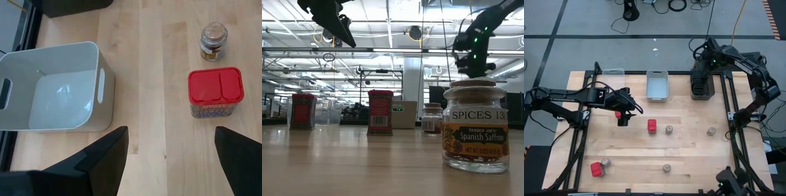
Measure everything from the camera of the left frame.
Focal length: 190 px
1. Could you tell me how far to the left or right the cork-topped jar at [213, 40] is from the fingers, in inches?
3.0 inches right or so.
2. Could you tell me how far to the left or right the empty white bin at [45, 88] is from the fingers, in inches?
9.3 inches left or so.
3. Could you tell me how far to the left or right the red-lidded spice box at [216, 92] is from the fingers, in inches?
2.5 inches right or so.
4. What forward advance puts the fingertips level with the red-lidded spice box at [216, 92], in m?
0.122 meters.
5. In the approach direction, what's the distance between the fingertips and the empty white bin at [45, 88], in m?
About 0.271 meters.
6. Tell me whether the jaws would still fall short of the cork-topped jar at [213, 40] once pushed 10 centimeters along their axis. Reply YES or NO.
YES
